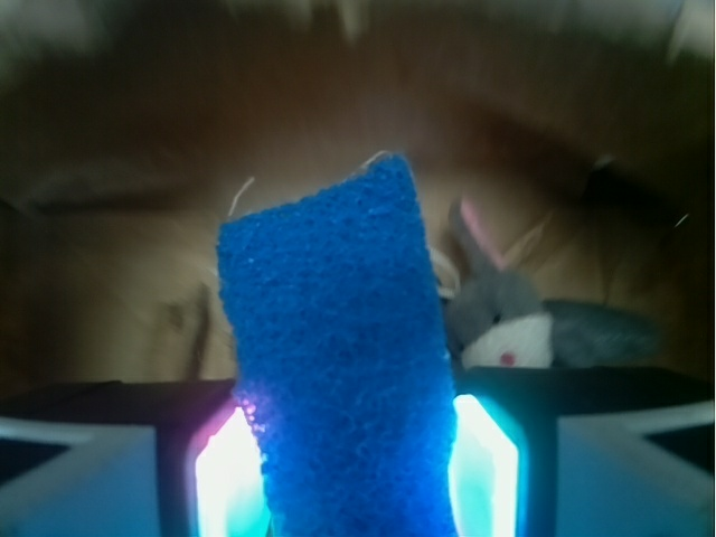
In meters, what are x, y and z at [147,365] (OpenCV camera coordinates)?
(-0.077, 0.036, 0.143)

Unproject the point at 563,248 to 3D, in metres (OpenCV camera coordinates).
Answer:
(0.089, -0.010, 0.144)

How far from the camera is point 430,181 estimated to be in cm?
14.7

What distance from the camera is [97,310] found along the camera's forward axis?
0.147 meters

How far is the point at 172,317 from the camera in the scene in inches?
5.69

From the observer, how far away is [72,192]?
0.142 meters

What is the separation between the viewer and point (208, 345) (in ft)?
0.480

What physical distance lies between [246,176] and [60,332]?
101 millimetres

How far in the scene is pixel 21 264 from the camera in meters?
0.144

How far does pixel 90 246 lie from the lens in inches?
5.84

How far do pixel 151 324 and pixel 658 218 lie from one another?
21.5 cm

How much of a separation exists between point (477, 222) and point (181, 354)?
0.127 metres

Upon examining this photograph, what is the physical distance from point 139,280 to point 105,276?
1.5 cm

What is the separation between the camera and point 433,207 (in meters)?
0.149

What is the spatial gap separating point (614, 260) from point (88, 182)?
21.2cm

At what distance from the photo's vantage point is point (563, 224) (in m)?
0.144

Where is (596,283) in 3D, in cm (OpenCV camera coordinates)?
(10.3, 0.4, 14.3)

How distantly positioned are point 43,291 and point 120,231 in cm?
4.2
